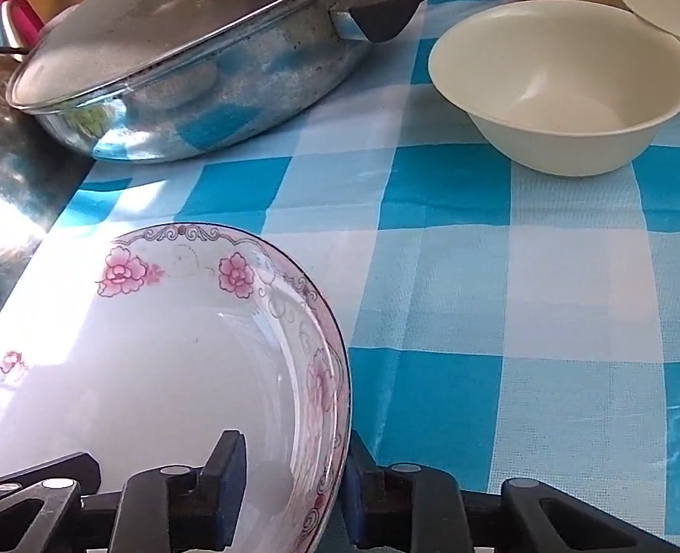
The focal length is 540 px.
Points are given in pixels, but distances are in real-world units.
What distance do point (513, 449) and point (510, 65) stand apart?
0.176m

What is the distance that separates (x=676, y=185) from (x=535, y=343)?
0.102 m

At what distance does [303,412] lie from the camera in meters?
0.149

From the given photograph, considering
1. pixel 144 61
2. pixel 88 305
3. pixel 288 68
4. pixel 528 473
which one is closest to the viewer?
pixel 528 473

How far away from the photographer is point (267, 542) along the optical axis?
0.425 ft

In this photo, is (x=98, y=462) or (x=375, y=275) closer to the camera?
(x=98, y=462)

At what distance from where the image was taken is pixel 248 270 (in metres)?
0.177

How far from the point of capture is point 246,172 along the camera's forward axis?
0.279 m

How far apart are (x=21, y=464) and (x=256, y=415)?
9.7 cm

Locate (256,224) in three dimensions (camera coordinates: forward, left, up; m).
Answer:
(0.251, 0.039, 0.025)

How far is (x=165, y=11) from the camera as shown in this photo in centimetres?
22.9

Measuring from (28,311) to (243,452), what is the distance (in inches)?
4.93

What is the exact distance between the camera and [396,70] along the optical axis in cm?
30.1

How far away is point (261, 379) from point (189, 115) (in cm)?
15.1

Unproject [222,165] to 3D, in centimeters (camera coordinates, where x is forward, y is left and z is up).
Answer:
(29.0, 6.4, 6.2)

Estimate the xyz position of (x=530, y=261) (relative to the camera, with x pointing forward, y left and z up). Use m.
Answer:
(0.194, -0.072, 0.007)

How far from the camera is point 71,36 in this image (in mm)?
262

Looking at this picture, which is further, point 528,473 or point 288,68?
point 288,68

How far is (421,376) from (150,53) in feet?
0.596

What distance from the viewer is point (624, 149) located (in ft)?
0.584

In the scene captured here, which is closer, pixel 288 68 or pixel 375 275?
pixel 375 275

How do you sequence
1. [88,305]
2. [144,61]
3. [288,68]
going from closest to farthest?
1. [88,305]
2. [144,61]
3. [288,68]

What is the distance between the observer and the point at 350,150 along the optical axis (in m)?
0.265
